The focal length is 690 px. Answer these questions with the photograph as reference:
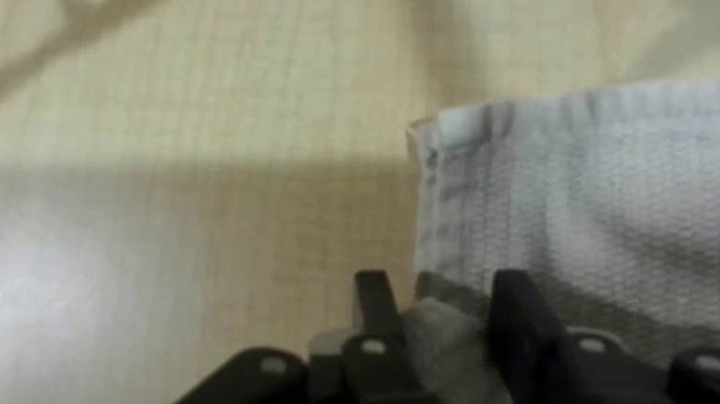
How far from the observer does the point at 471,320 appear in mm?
169

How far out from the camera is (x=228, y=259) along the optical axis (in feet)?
0.637

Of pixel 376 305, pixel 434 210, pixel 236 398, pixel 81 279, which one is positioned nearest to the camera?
pixel 236 398

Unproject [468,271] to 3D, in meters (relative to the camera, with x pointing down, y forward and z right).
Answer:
(0.018, 0.174, 0.027)

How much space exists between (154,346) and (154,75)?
80 millimetres

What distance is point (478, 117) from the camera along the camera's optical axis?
178 millimetres

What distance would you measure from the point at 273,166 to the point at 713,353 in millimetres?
118

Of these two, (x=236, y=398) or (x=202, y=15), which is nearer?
(x=236, y=398)

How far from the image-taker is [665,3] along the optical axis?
0.184m

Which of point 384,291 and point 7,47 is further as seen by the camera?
point 7,47

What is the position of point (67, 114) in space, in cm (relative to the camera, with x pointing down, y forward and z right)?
(-2.6, 20.8, -8.9)

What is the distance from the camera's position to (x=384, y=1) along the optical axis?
19.6 centimetres

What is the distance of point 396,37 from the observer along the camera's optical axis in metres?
0.194

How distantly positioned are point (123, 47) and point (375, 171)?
0.086 meters

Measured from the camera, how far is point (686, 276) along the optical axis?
0.166 m

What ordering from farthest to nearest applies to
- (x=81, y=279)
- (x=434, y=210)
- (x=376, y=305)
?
(x=81, y=279)
(x=434, y=210)
(x=376, y=305)

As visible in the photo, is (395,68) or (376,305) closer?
(376,305)

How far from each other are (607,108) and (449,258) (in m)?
0.053

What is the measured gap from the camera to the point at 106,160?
8.02 inches

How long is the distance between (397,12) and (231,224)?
0.243 ft

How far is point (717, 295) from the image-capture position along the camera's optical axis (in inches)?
6.48

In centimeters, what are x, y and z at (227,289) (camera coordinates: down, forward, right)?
(2.5, 19.3, -3.8)

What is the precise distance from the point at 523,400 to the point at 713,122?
0.083 meters
